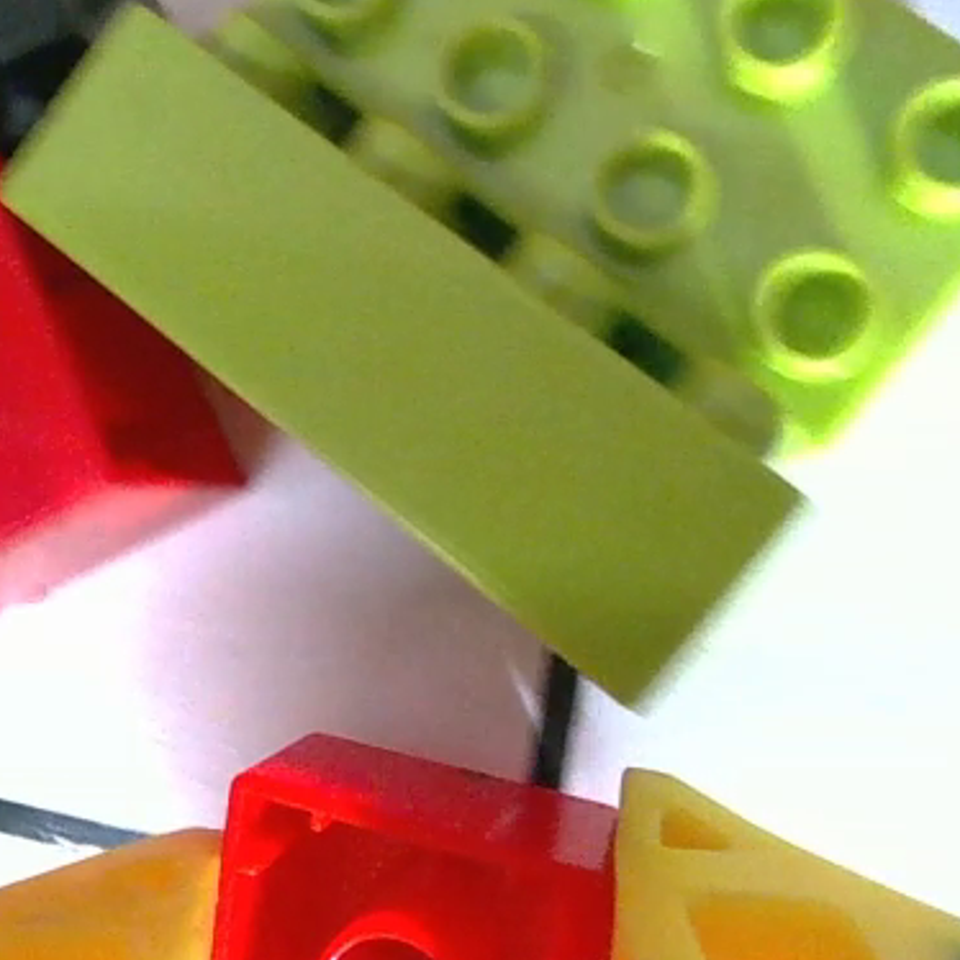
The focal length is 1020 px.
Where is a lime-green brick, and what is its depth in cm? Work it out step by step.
Location: (591, 504)
Opposite edges: (65, 87), (714, 599)
Span in pixels = sqrt((714 - 65)**2 + (599 - 87)**2) = 827 px
Actual span ~ 6.2 cm
Depth = focal length * actual span / span in pixels = 1020 * 6.2 / 827 = 7.6 cm
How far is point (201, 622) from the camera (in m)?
0.11
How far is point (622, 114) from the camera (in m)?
0.08
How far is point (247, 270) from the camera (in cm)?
7.6
